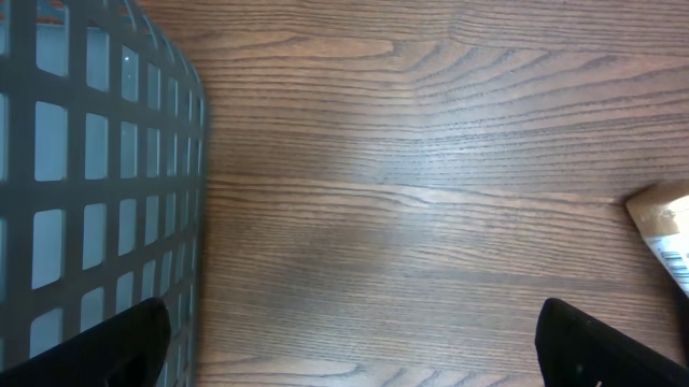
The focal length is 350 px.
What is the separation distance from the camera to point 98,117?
144mm

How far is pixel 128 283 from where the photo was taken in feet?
0.568

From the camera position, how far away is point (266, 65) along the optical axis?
0.305m

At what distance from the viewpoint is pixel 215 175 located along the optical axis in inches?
12.27

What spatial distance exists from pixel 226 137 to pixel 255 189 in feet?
0.175

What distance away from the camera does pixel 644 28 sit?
290 mm

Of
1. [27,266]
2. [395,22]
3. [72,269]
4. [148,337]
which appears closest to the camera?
[148,337]

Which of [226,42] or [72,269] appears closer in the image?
[72,269]

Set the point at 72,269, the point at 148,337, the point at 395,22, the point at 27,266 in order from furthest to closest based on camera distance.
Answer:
1. the point at 395,22
2. the point at 72,269
3. the point at 27,266
4. the point at 148,337

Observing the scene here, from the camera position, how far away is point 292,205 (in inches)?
12.23

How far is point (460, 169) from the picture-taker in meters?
0.303

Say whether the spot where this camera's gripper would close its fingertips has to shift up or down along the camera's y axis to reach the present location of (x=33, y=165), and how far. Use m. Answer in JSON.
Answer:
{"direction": "up", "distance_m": 0.044}

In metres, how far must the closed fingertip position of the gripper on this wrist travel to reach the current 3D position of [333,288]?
0.224

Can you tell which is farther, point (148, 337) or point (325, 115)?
point (325, 115)

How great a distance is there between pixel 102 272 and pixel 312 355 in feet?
0.705

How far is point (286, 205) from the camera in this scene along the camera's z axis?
311mm

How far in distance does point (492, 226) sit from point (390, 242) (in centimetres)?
9.0

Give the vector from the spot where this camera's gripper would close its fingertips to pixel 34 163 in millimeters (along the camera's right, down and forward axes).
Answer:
(-102, -44, 19)

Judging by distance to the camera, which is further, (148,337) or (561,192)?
(561,192)

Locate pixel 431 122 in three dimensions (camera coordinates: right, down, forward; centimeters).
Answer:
(7.3, -6.3, 30.2)

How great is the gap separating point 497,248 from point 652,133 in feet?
0.534

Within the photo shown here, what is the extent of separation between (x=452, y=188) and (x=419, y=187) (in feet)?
0.095

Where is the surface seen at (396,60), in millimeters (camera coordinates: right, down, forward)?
(43, -116, 300)

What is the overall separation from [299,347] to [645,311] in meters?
0.308

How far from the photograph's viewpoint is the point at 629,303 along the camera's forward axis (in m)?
0.304

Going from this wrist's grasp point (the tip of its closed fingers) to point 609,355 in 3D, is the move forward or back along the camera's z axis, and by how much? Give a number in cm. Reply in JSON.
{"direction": "back", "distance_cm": 2.9}

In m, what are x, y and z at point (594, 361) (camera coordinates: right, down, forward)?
(0.049, 0.033, 0.068)
